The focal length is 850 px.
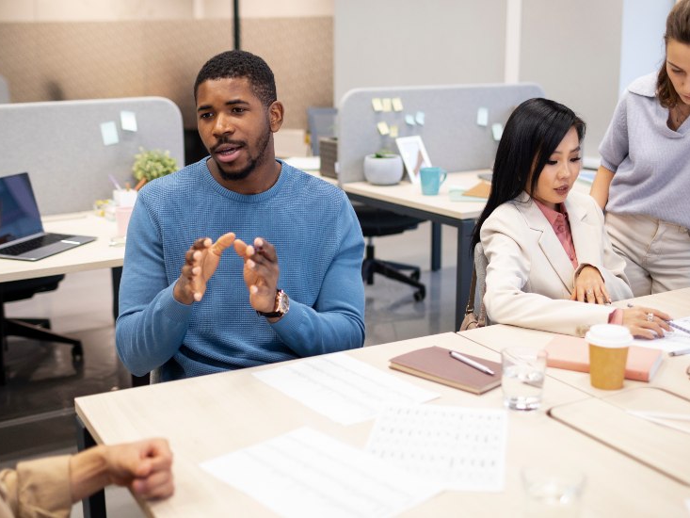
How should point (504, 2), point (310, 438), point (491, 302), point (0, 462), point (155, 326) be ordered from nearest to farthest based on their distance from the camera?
point (310, 438)
point (155, 326)
point (491, 302)
point (0, 462)
point (504, 2)

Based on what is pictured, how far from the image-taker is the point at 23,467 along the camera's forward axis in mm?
1134

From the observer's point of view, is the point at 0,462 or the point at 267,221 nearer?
the point at 267,221

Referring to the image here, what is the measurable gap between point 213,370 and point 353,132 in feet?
7.35

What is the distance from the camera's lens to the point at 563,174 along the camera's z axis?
199 centimetres

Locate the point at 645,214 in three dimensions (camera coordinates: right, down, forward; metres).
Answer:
(0.81, -0.12, 2.32)

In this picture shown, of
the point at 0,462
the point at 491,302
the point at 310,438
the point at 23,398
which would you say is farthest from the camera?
the point at 23,398

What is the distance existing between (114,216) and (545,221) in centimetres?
161

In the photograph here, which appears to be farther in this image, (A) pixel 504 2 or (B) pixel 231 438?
(A) pixel 504 2

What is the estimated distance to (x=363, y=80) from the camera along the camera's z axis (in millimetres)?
6081

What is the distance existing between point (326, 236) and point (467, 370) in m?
0.41

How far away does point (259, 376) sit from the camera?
1536 mm

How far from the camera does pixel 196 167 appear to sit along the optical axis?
1.74 m

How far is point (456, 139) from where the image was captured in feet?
13.2

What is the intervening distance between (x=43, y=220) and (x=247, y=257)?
1801mm

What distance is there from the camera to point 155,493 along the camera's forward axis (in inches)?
43.6

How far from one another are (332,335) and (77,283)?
3.27 m

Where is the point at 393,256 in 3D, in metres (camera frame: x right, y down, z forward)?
(0.30, -0.01, 5.19)

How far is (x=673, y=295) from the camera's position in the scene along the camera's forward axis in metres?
2.09

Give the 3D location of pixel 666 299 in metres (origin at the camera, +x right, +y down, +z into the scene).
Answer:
(0.77, 0.10, 2.06)

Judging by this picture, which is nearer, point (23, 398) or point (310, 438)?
point (310, 438)

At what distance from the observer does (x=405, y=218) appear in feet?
13.6

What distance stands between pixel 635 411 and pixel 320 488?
22.8 inches
